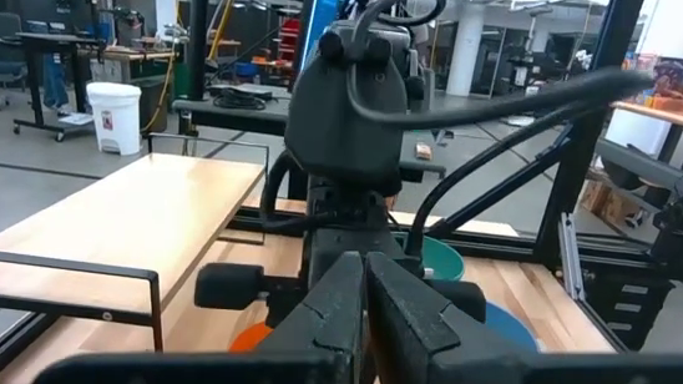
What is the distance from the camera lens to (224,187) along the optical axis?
1.822ft

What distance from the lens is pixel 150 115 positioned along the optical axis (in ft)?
14.09

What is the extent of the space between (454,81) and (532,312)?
4552 millimetres

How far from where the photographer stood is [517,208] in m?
3.17

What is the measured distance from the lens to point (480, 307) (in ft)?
0.84

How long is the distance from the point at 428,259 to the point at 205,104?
82.0 cm

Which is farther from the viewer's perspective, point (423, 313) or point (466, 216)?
point (466, 216)

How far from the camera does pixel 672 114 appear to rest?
2.44 m

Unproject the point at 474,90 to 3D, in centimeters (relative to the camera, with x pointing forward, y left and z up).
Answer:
(484.0, -156.3, 119.9)

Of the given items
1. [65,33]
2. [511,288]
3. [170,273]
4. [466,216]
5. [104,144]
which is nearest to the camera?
[170,273]

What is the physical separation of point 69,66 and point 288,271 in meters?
5.02

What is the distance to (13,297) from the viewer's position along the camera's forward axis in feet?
0.96

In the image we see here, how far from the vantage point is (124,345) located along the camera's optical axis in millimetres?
451

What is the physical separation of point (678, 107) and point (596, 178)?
74.9cm

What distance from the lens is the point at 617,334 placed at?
2.588ft

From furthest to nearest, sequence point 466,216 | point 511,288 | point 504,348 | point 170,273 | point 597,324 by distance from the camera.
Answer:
point 466,216, point 511,288, point 597,324, point 170,273, point 504,348

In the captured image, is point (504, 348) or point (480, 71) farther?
point (480, 71)

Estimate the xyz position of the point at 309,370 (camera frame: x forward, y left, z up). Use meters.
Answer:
(0.035, 0.003, -0.015)

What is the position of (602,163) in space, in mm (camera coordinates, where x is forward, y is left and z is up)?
(3206, -2036, 218)

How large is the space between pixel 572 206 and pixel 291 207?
1.742 ft

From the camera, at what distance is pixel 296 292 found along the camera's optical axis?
0.26m

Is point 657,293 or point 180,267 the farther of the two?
point 657,293

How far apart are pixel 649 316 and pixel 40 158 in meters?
4.26
